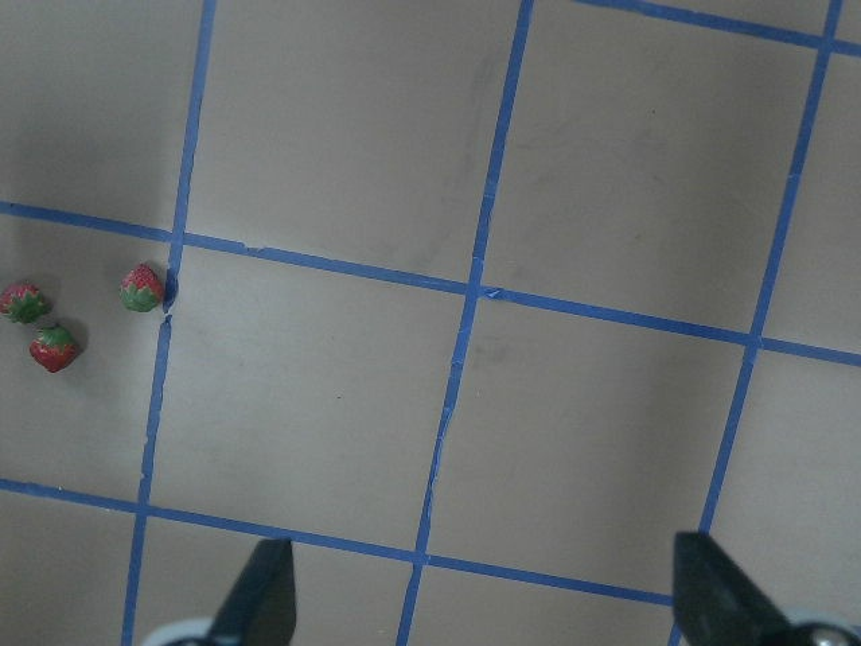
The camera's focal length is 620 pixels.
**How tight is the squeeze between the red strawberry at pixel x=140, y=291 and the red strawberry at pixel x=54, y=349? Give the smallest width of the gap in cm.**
6 centimeters

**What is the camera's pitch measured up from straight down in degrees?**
8 degrees

